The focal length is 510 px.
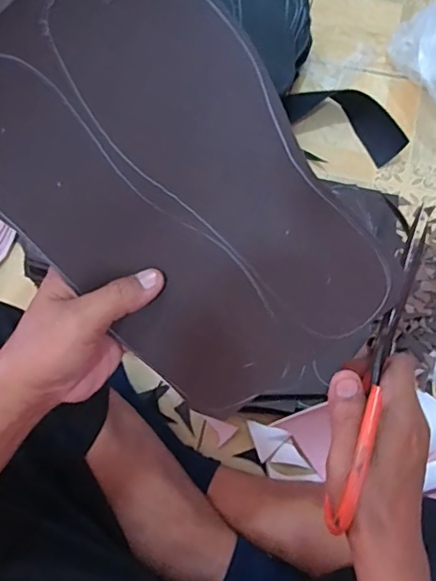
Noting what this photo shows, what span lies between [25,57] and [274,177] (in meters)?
0.15

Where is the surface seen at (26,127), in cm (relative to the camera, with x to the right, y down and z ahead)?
(-10.6, -9.2, 29.6)

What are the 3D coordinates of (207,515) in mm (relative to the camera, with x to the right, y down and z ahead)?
(-8, 221, 514)

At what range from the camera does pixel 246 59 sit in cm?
30.0

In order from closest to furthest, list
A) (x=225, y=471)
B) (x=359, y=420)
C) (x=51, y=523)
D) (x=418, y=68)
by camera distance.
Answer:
(x=359, y=420) → (x=51, y=523) → (x=225, y=471) → (x=418, y=68)

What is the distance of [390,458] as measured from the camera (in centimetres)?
31.4

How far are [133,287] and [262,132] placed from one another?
12.8 centimetres

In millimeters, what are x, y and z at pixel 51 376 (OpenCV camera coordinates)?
(-99, 51, 323)

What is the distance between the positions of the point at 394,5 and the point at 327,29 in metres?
0.13

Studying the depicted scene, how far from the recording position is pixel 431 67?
0.67m

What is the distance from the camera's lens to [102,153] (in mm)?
316

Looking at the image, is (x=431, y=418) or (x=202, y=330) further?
(x=431, y=418)

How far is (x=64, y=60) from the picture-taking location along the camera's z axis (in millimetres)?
286

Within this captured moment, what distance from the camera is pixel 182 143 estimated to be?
322 mm

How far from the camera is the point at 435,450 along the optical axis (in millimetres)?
560

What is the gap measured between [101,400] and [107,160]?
0.868ft

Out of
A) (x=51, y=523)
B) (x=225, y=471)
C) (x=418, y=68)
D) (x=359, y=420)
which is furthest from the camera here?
(x=418, y=68)

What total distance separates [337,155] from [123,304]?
49.7 cm

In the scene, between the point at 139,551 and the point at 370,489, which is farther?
the point at 139,551

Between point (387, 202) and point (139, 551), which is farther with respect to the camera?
point (387, 202)

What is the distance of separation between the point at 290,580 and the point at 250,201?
0.35 meters

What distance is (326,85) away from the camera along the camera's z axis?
0.76 m

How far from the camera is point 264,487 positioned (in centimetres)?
53.0
